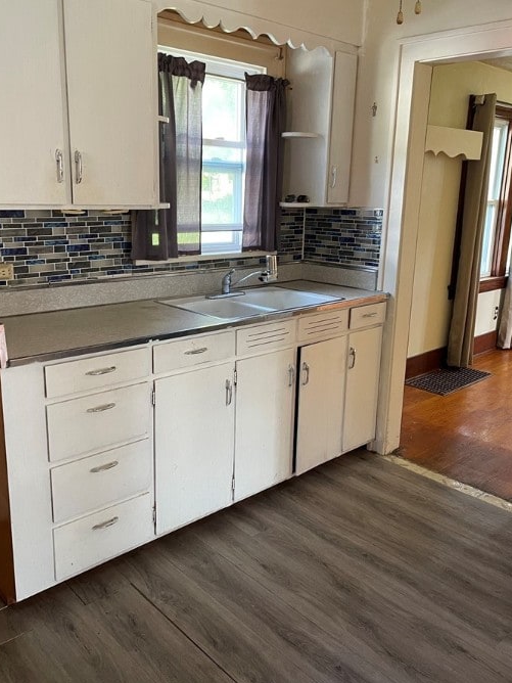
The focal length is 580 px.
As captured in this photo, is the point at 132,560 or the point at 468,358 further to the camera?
the point at 468,358

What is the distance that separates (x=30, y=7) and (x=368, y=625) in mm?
2429

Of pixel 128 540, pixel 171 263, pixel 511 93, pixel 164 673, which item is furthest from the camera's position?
pixel 511 93

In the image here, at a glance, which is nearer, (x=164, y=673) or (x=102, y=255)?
(x=164, y=673)

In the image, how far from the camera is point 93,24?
6.91 feet

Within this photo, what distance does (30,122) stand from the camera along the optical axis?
2.02m

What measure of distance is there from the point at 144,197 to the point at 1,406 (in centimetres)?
103

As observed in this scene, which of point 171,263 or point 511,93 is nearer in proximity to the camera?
point 171,263

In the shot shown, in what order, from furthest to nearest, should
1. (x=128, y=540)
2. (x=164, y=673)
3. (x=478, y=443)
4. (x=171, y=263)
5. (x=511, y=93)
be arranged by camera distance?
(x=511, y=93), (x=478, y=443), (x=171, y=263), (x=128, y=540), (x=164, y=673)

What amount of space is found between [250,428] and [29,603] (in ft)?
3.63

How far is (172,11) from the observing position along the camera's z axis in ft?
8.71

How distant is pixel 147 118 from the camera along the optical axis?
2328 mm

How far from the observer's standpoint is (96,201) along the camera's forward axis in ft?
7.39

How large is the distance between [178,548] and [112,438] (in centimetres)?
62

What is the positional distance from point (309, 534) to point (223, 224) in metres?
1.71

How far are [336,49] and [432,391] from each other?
251 centimetres

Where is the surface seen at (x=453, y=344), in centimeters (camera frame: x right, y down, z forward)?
(162, 2, 480)

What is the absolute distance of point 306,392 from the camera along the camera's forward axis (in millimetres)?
2859

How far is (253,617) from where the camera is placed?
209 cm

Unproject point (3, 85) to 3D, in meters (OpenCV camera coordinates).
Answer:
(-0.85, -0.87, 1.94)

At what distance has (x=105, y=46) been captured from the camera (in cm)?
215

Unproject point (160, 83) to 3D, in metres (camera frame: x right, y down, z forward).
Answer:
(-0.44, -1.20, 2.67)

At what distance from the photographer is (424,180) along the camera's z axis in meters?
4.22
